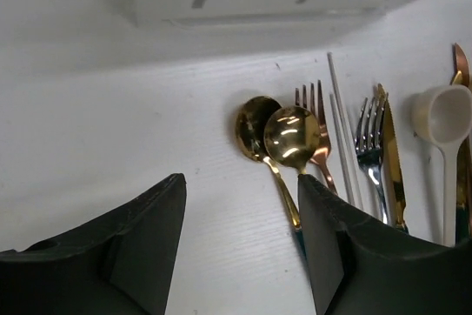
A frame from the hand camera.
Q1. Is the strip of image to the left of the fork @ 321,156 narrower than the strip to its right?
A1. no

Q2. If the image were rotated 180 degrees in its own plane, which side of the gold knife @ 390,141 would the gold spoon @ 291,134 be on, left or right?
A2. right

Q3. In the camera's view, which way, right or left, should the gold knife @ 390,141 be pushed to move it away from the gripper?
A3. right

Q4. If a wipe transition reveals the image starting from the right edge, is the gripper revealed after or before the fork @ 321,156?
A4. after

